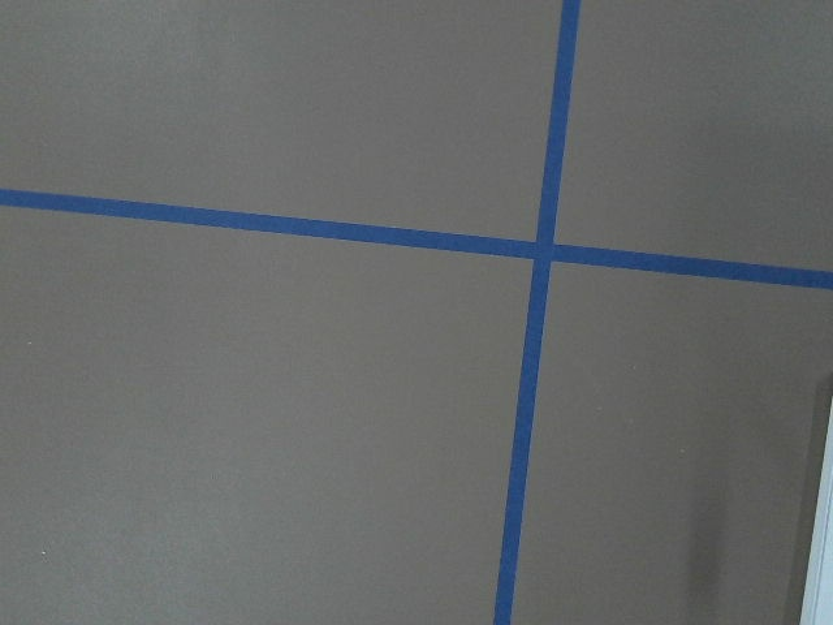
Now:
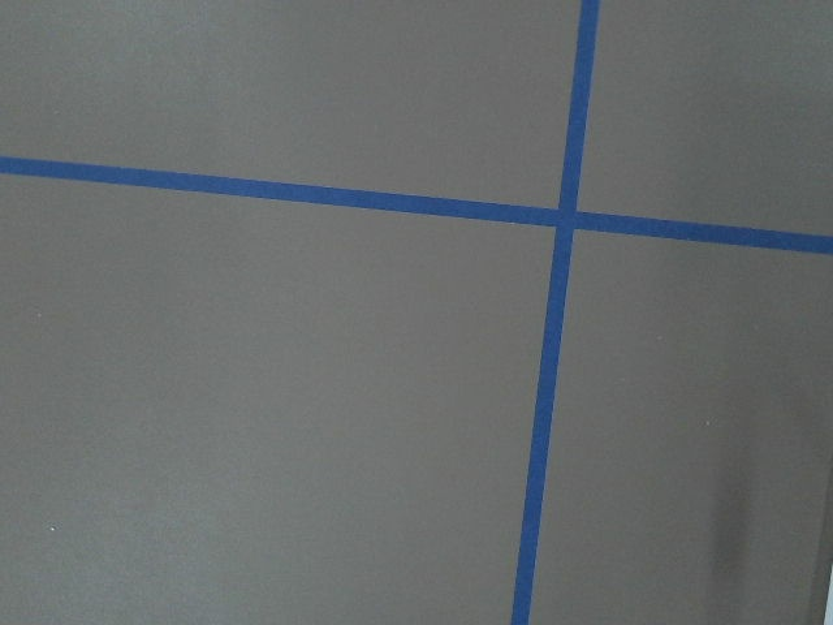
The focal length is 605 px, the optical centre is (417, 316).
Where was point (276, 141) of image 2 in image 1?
[261, 174]
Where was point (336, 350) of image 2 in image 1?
[319, 378]
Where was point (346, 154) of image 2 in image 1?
[329, 187]
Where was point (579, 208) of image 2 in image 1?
[557, 241]
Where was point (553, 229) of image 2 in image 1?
[531, 261]
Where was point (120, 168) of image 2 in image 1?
[109, 200]
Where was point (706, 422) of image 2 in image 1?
[681, 450]
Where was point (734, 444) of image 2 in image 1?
[709, 472]
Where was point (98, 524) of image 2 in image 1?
[89, 545]
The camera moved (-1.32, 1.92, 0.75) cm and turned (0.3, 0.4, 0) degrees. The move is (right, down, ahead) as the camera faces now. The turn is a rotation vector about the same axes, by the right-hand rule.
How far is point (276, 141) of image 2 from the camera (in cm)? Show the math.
In image 1: (261, 174)
Lens distortion: small
Corrected for the turn = (261, 174) rotated by (-0.3, -0.4, 0) degrees = (257, 177)
Parallax in y = 177 − 141 = 36 px
Pixels from centre = 177 − 316 = -139 px
Depth = (focal length × move down − pixels from centre × move ahead) / parallax = (605 × 1.92 − (-139) × 0.75) / 36 = (1161.6 − (-104.25)) / 36 = 1265.85 / 36 = 35.2 cm
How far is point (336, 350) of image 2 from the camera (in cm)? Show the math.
In image 1: (319, 378)
Lens distortion: small
Corrected for the turn = (319, 378) rotated by (-0.3, -0.4, 0) degrees = (315, 381)
Parallax in y = 381 − 350 = 31 px
Pixels from centre = 381 − 316 = 65 px
Depth = (focal length × move down − pixels from centre × move ahead) / parallax = (605 × 1.92 − 65 × 0.75) / 31 = (1161.6 − 48.75) / 31 = 1112.85 / 31 = 35.9 cm
